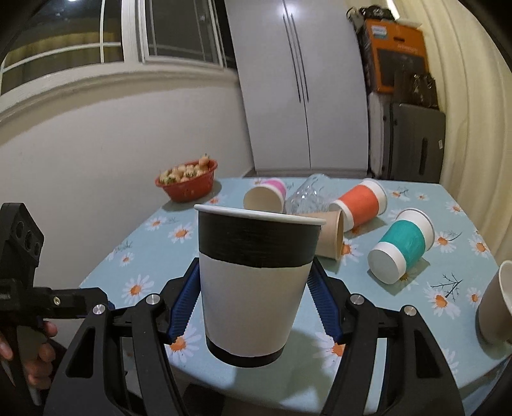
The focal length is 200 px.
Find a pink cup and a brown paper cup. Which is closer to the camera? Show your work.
Pink cup: pixel (267, 197), depth ~ 34.6 cm
Brown paper cup: pixel (329, 244), depth ~ 23.2 cm
Depths: 23.2 < 34.6
Closer: brown paper cup
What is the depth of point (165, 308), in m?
0.072
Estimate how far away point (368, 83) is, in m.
1.042
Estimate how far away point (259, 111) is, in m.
1.486
